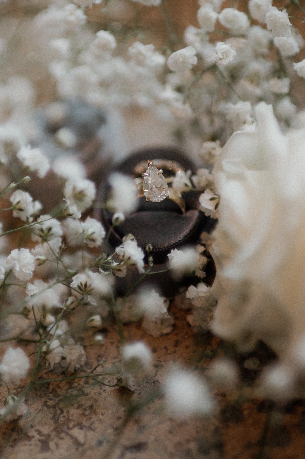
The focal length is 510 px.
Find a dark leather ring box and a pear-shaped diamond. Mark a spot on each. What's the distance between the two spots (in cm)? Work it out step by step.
Dark leather ring box: pixel (156, 224), depth ~ 14.9 cm
Pear-shaped diamond: pixel (154, 185), depth ~ 14.6 cm
Gap in the image plane ~ 1.1 cm
Depth gap = 14.9 - 14.6 = 0.3 cm
Distance = sqrt(gap in the image plane**2 + depth gap**2) = sqrt(1.1**2 + 0.3**2) = 1.1 cm
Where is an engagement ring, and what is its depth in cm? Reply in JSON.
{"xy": [158, 181], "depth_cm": 14.5}
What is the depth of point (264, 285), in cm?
10.5
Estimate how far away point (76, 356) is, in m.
0.132
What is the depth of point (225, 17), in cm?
14.2
